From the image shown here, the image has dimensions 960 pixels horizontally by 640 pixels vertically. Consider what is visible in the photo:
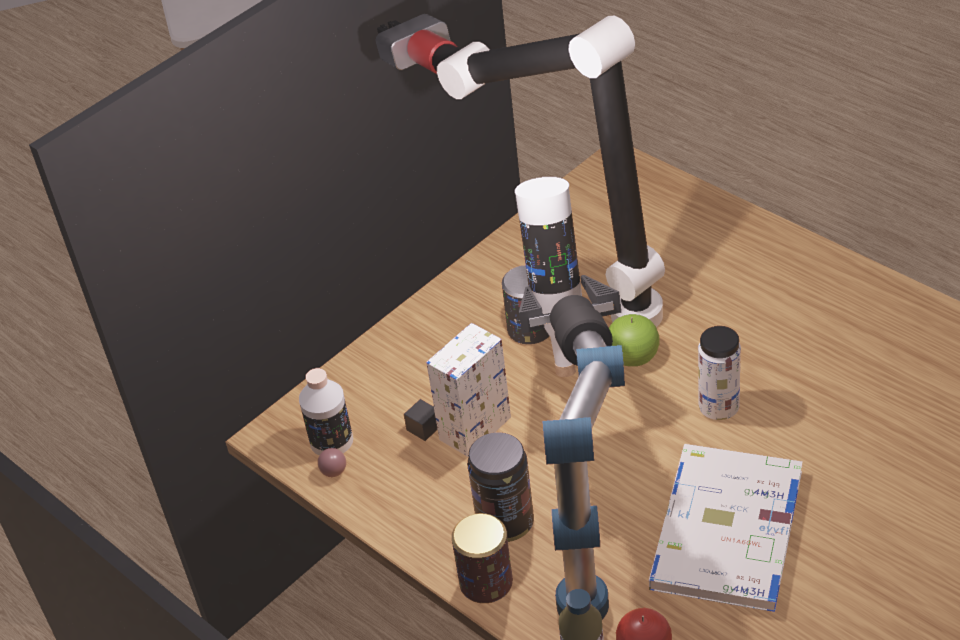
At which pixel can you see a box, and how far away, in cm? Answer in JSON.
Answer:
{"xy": [469, 388], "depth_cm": 231.5}

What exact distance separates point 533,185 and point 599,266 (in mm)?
400

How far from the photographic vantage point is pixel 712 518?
2241mm

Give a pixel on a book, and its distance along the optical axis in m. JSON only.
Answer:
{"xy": [727, 527], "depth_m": 2.227}

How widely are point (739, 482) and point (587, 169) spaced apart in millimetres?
774

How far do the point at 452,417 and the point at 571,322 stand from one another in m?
0.282

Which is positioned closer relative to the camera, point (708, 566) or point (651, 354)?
point (708, 566)

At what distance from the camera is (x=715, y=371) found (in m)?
2.322

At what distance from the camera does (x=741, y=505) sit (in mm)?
2252

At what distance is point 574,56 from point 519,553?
699 mm

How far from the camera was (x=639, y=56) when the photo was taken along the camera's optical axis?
441.7 centimetres

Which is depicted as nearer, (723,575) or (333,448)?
(723,575)

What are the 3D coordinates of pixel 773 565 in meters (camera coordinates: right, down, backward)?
(0.395, 0.330, -2.174)

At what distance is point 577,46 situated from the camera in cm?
223.9

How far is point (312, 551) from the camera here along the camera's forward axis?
3.242 meters

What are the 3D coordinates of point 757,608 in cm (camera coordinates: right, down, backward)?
(37.0, 38.5, -215.3)

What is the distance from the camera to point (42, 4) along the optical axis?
4906 millimetres

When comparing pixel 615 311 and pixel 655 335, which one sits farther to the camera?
pixel 655 335

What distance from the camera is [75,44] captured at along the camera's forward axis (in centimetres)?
473.0
